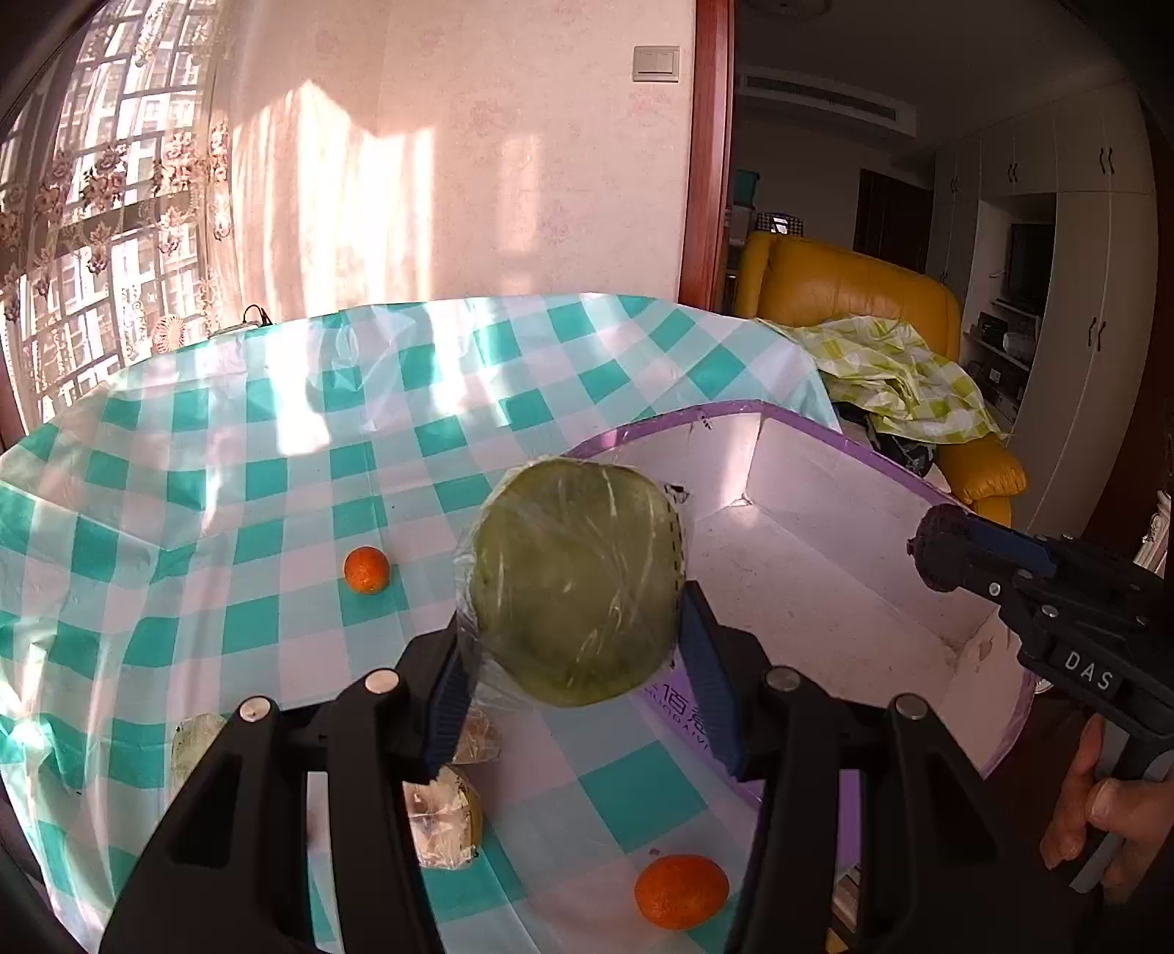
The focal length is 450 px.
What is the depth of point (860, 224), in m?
3.447
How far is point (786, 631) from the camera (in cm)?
31.6
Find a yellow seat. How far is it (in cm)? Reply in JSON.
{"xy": [797, 282], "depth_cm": 121.2}
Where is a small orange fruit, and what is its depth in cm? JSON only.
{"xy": [365, 571], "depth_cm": 31.1}
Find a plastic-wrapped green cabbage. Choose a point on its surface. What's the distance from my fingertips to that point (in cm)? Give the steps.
Where the fingertips would meet: pixel (584, 600), depth ~ 13.1 cm
Plastic-wrapped green cabbage: pixel (577, 574), depth ~ 9.8 cm
Forward = object depth - fingertip depth = 9.8 - 13.1 = -3.3 cm
Right of the fingertips ~ -0.2 cm
Down from the fingertips ~ -1.5 cm
Straight-line distance = sqrt(forward**2 + right**2 + down**2) = sqrt((-3.3)**2 + (-0.2)**2 + (-1.5)**2) = 3.6 cm
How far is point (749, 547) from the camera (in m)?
0.400
